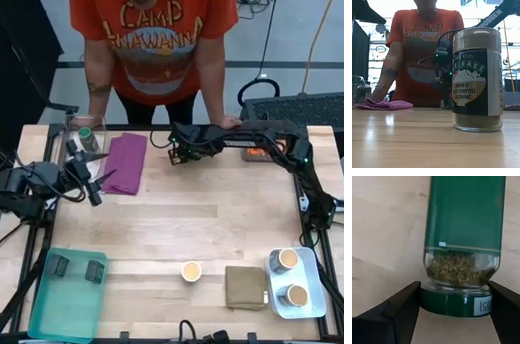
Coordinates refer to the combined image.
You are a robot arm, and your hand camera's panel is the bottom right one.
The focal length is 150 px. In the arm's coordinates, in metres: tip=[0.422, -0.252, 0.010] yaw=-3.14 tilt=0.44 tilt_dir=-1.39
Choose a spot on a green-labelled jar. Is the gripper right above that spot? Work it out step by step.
Green-labelled jar: pixel (464, 246)
Where the gripper would land: (453, 286)
Offset right in the image ≈ 0.006 m
Offset up in the image ≈ 0.025 m
Image right, in the arm's axes = (cos(yaw), sin(yaw)) = (cos(-3.14), sin(-3.14)) = (-1.000, -0.002)
Image up, in the arm's axes = (-sin(yaw), cos(yaw)) = (0.002, -1.000)
Move = offset right · image right + offset up · image up = 0.006 · (-1.000, -0.002) + 0.025 · (0.002, -1.000) = (-0.006, -0.025) m
New position = tip + move = (0.422, -0.252) + (-0.006, -0.025) = (0.416, -0.277) m
Distance to move = √((-0.006)² + (-0.025)²) = 0.026 m
Lined up (within 0.02 m)? 0.026 ≥ 0.02, so no
